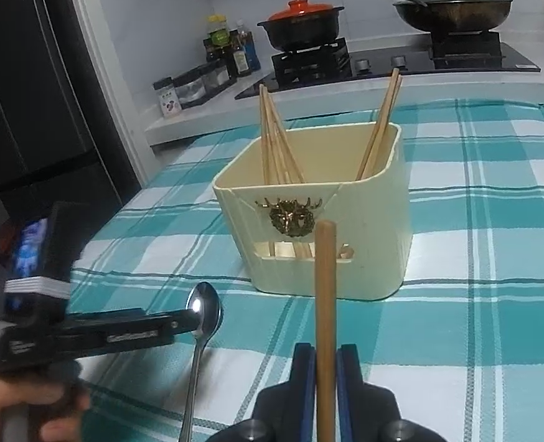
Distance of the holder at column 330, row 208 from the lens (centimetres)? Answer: Roughly 29.4 centimetres.
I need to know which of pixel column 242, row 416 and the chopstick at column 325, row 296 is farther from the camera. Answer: Pixel column 242, row 416.
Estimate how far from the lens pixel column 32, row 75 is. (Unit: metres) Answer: Roughly 0.947 metres.
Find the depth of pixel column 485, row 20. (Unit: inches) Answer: Roughly 28.6 inches.
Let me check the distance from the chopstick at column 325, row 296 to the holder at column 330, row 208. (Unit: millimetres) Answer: Roughly 178 millimetres.
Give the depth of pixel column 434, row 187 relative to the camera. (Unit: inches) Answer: Roughly 18.2 inches.
